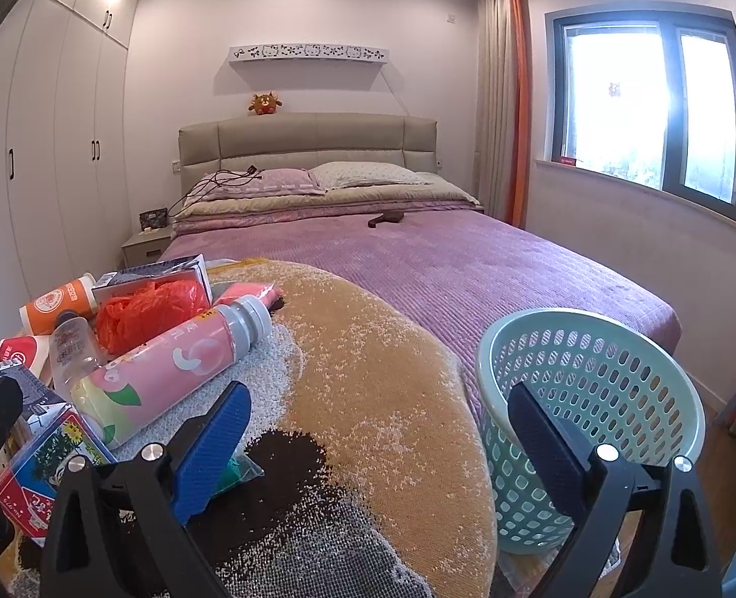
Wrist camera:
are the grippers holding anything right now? No, nothing held
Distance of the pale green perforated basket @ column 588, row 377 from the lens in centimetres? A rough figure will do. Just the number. 35
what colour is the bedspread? The bedspread is purple.
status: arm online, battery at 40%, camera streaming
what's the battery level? 40%
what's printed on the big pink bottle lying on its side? It has peaches and green leaves printed on it.
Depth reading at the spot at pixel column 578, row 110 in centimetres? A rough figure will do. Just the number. 157
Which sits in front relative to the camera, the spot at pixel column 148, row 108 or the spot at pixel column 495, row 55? spot at pixel column 148, row 108
